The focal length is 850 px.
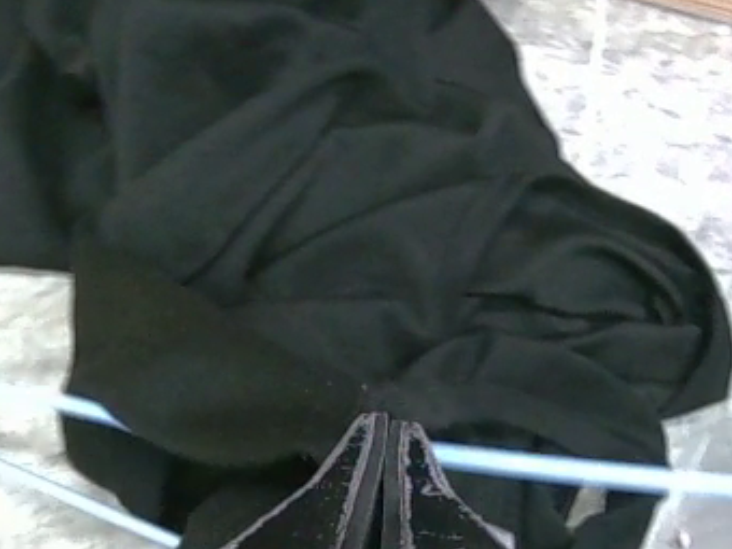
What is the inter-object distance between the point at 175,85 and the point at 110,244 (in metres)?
0.060

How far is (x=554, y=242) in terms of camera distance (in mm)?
350

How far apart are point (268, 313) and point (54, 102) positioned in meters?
0.102

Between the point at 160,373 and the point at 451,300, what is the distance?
13.0 cm

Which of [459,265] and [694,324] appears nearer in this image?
[459,265]

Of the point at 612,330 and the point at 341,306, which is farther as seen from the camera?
the point at 612,330

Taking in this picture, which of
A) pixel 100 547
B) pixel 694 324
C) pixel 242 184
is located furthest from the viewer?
pixel 694 324

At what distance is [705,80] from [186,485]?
0.375 meters

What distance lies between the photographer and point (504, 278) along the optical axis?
0.341 meters

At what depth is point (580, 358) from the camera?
0.333 m

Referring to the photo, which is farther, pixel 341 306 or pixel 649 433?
pixel 649 433

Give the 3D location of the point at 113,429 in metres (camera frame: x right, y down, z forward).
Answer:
(-0.078, 0.048, 0.264)

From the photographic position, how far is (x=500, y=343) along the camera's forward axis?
328 millimetres

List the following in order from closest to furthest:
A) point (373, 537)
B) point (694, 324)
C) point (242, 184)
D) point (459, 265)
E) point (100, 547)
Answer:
point (373, 537), point (100, 547), point (242, 184), point (459, 265), point (694, 324)

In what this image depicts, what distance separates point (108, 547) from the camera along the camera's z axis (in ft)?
0.893

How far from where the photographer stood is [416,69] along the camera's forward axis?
1.081 ft

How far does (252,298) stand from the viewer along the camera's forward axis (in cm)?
30.5

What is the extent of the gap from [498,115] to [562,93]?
0.336 feet

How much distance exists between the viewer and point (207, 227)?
0.291 meters

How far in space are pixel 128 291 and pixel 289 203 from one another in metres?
0.072

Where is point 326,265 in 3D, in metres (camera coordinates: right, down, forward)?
(-0.014, -0.003, 0.312)

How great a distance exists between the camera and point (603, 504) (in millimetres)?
349

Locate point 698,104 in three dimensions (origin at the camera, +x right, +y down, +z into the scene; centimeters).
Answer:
(18.8, -9.6, 47.0)
